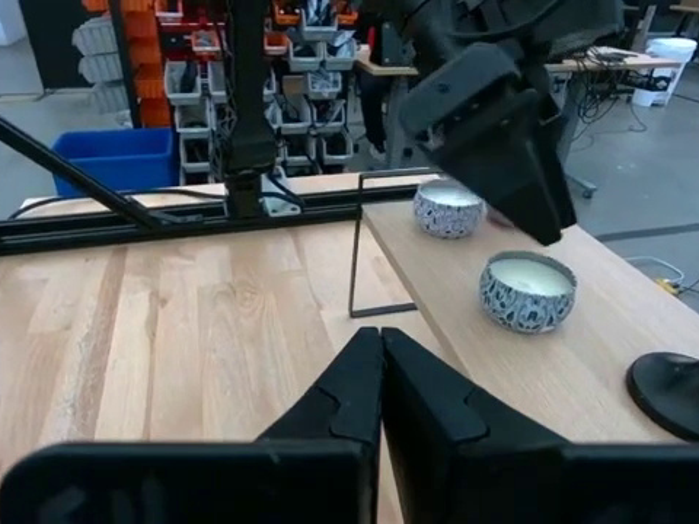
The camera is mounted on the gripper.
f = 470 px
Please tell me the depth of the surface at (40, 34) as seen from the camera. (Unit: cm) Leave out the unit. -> 420
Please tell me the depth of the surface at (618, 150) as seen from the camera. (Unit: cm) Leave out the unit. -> 384
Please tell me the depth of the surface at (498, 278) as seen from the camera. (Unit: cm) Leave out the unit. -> 33
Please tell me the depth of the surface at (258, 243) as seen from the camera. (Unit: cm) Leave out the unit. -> 70
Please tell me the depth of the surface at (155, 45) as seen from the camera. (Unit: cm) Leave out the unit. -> 244
